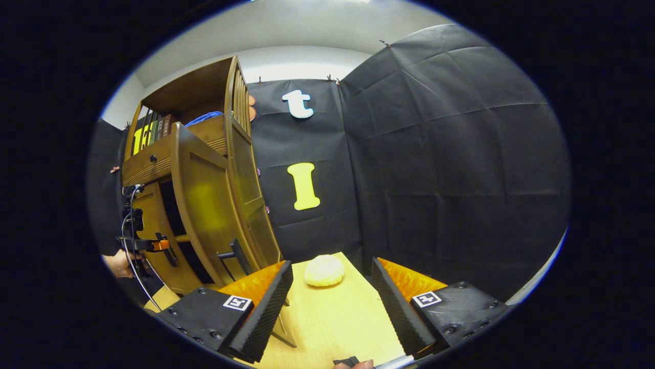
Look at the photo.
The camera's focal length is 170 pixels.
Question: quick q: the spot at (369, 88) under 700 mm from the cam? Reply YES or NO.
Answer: YES

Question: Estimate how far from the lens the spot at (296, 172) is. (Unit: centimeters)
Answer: 34.5

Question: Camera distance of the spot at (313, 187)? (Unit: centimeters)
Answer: 35.6

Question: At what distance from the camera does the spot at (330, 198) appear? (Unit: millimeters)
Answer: 370

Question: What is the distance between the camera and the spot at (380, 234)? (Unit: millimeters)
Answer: 341

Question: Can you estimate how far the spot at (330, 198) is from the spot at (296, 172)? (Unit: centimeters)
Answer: 10.0

